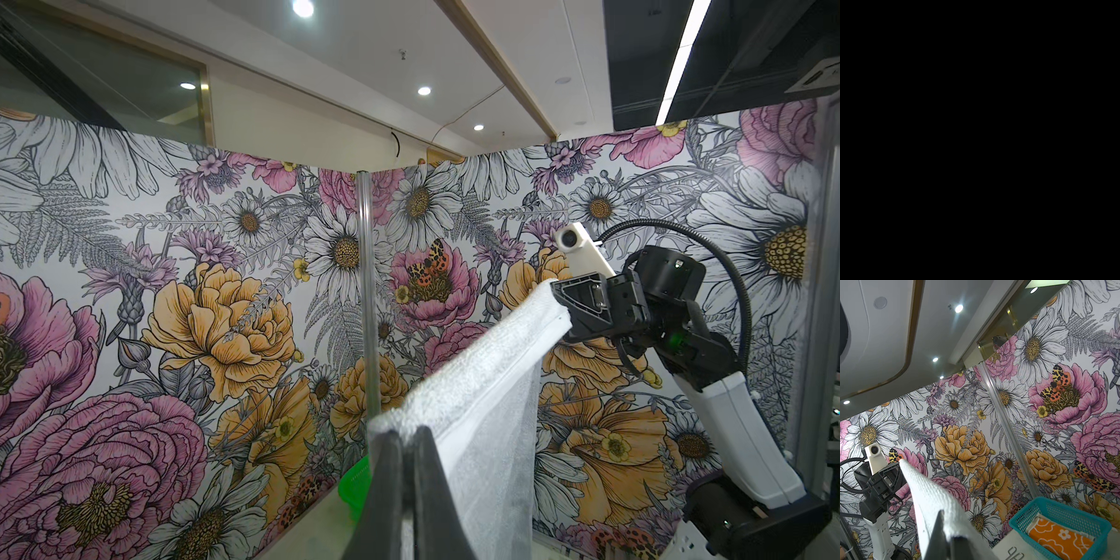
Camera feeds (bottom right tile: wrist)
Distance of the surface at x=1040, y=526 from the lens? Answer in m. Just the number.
0.866

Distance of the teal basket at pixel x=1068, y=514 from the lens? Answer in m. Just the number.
0.851

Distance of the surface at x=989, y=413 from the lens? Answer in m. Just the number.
1.050

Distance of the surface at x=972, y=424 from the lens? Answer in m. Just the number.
0.975

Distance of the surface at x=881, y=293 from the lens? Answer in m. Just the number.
1.353

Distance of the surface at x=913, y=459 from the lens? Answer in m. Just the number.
0.766

